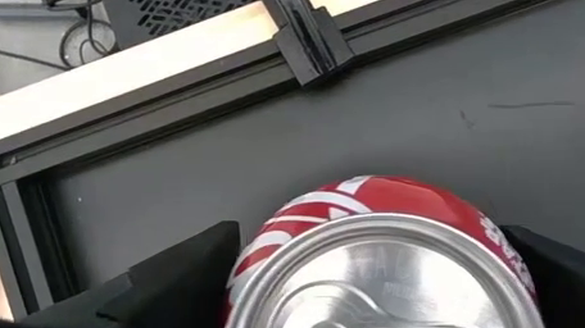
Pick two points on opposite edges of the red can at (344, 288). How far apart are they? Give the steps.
Physical span ~ 5.9 cm
Endpoints: (228, 288), (533, 288)
Span in the image = 533 - 228 = 305 px
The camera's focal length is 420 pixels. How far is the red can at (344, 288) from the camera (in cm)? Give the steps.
Distance from the camera = focal length * physical span / span in the image = 420 * 5.9 / 305 = 8.1 cm
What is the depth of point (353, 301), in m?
0.080
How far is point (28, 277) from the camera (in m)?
0.186
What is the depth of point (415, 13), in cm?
18.9
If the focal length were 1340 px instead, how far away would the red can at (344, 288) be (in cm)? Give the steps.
Distance from the camera = focal length * physical span / span in the image = 1340 * 5.9 / 305 = 25.9 cm
